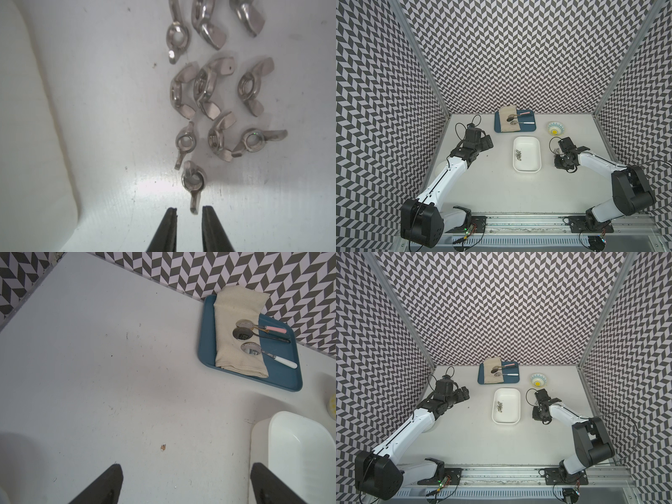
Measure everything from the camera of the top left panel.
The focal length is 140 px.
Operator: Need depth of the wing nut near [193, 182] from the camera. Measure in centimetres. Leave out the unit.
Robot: 11.0
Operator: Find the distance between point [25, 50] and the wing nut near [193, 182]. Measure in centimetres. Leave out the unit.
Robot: 15.5
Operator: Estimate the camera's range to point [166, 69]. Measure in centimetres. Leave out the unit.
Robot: 10.1
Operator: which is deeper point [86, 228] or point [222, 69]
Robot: point [86, 228]
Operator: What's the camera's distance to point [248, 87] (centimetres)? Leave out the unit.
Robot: 9.1
